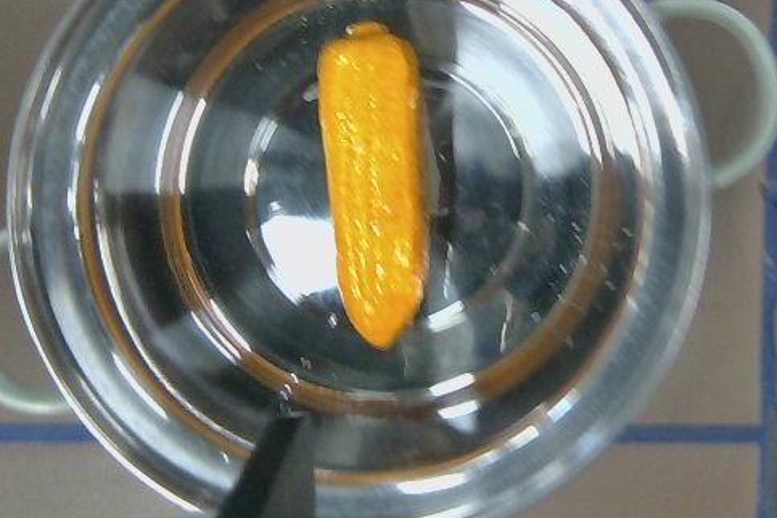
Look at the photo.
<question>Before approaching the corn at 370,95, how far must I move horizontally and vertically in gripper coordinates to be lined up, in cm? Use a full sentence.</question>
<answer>Aligning the claw with the corn at 370,95 in the gripper's frame takes 5.8 cm left and 7.1 cm up.</answer>
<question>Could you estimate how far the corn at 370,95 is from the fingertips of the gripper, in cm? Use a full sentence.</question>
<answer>Distance from the claw tips to the corn at 370,95 is estimated at 17.9 cm.</answer>
